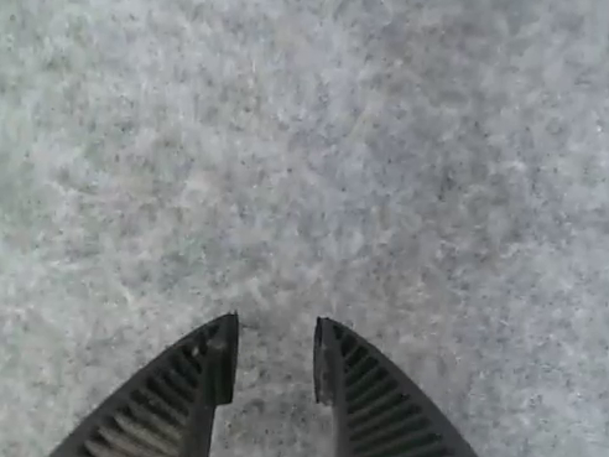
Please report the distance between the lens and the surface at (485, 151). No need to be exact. Maybe 0.15 metres.
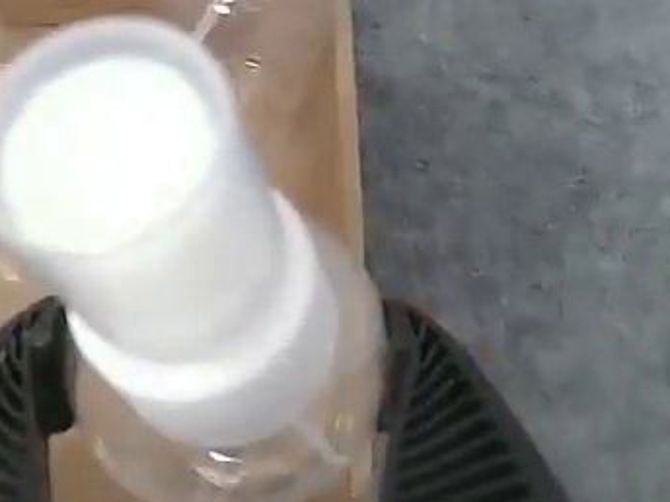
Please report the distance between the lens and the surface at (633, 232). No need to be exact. Maybe 0.28 metres.
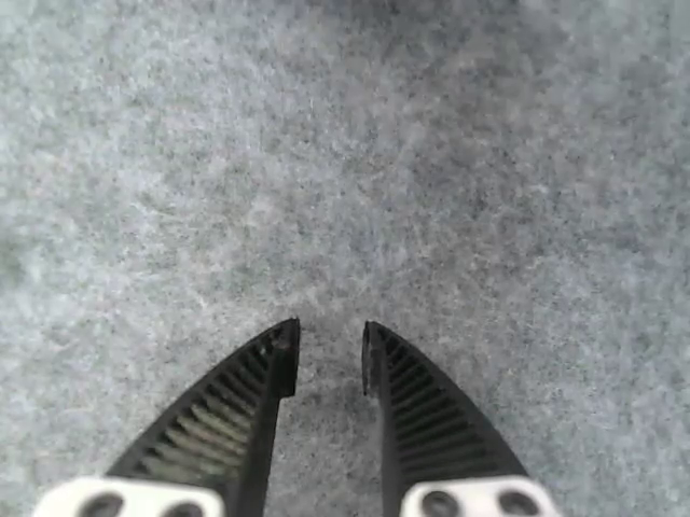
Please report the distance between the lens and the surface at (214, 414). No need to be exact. Maybe 0.09 metres.
